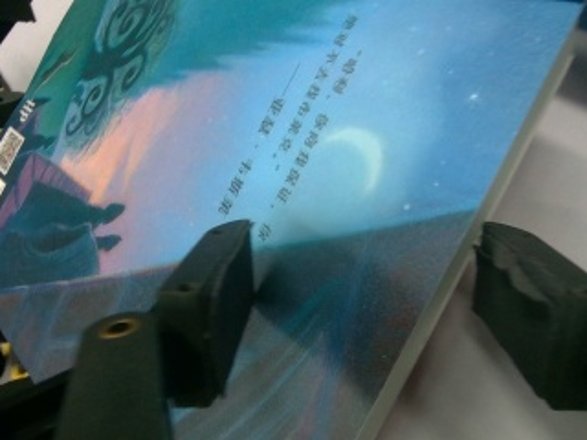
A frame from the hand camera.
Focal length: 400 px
Between pixel (x=382, y=263) and pixel (x=329, y=57), the one more in the foreground is pixel (x=382, y=263).
Pixel (x=213, y=354) sits 7.1 centimetres from the camera.
The depth at pixel (x=338, y=127) is 11.7 centimetres.
The depth of pixel (x=431, y=274) is 9.4 centimetres.
Pixel (x=465, y=149) lies at roughly 9.5 centimetres from the camera.
Taking depth into account, pixel (x=213, y=354) and pixel (x=431, y=274) are 5.3 centimetres apart.
The depth of pixel (x=338, y=252) is 10.7 centimetres.
